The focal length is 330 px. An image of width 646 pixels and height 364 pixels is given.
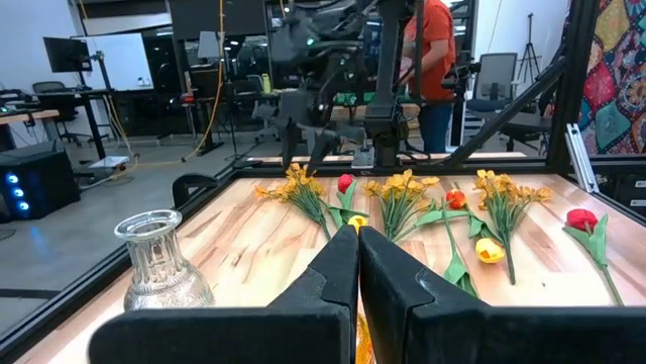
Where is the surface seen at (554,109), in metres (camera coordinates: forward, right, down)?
(0.684, 0.482, -0.159)

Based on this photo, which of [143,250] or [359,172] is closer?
[143,250]

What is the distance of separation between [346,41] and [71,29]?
5.597m

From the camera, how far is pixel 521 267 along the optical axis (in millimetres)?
401

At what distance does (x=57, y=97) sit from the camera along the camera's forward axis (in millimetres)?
3335

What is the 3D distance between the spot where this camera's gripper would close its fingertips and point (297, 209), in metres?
0.507

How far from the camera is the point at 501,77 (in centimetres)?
432.7

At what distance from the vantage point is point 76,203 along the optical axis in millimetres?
3109

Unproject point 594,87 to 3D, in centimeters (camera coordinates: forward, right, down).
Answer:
(271.3, 224.5, -81.9)

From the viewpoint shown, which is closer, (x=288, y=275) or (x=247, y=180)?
(x=288, y=275)

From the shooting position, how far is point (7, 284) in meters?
1.918

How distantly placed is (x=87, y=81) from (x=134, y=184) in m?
1.564

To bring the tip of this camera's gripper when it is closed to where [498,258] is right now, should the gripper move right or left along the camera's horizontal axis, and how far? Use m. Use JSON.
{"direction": "right", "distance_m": 0.195}

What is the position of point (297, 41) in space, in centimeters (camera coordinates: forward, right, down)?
(46.6, -4.2, -20.5)

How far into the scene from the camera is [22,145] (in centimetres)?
318.4

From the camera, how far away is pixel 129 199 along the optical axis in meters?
3.111

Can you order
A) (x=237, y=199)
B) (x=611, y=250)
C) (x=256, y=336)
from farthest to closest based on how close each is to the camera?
(x=237, y=199) → (x=611, y=250) → (x=256, y=336)

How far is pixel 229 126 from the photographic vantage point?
475.9cm

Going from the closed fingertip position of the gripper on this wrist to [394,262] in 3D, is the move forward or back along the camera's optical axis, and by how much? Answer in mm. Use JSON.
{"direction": "back", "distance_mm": 32}

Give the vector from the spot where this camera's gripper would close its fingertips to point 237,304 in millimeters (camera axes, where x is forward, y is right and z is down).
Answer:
(258, -110, 116)

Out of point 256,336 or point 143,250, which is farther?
point 143,250

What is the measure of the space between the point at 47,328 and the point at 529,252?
572 millimetres

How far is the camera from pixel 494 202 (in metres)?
0.551

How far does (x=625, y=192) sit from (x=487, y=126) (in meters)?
0.328

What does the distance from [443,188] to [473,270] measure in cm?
28.6

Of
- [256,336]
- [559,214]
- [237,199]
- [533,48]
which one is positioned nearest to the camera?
[256,336]

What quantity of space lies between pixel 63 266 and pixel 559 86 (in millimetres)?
2689
